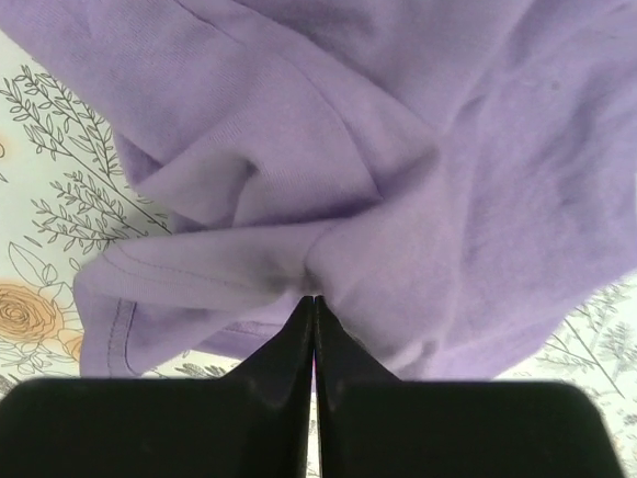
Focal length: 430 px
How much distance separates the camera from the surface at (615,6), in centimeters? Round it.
Looks like 12 cm.

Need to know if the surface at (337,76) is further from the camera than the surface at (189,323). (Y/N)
N

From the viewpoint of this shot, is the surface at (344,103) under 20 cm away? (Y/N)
Y

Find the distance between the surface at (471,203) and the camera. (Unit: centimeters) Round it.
Around 18 cm.

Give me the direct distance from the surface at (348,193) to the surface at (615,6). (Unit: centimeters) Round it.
It comes to 9 cm.

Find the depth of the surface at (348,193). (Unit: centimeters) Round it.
The camera is 11 cm from the surface at (348,193).

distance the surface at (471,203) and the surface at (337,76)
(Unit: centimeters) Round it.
That's roughly 9 cm.

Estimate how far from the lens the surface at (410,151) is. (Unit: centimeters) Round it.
Close to 11 cm.

